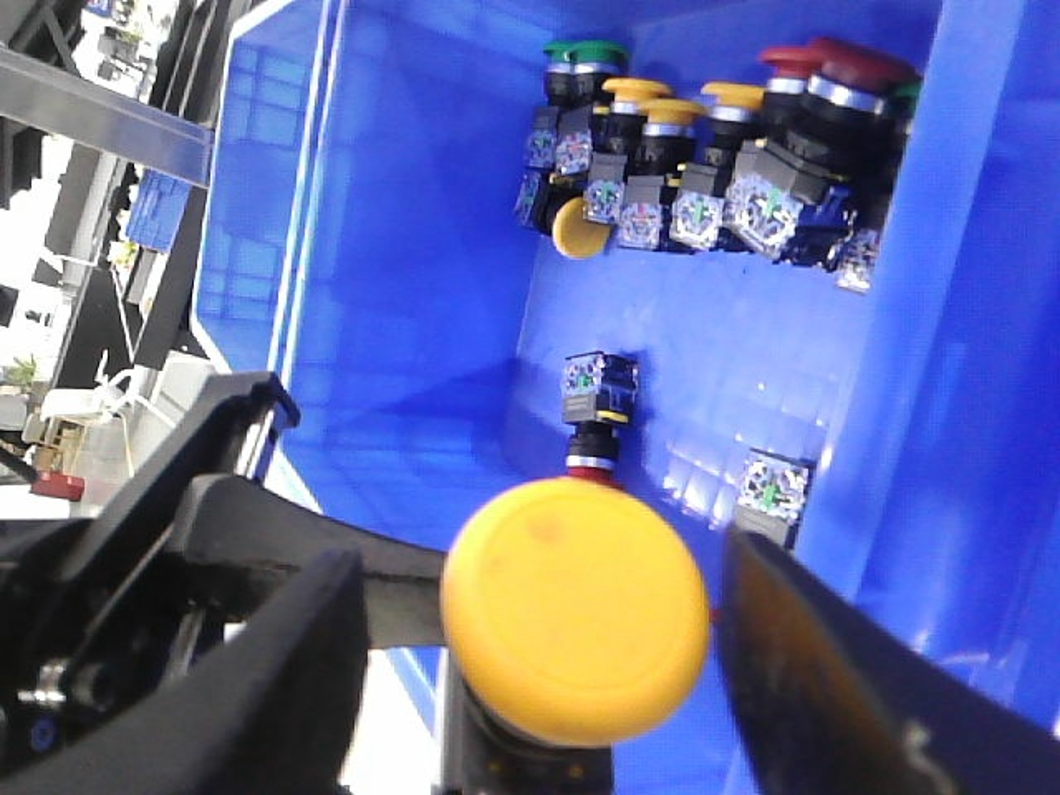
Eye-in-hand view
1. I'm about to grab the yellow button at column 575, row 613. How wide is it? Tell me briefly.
Around 3.4 cm across.
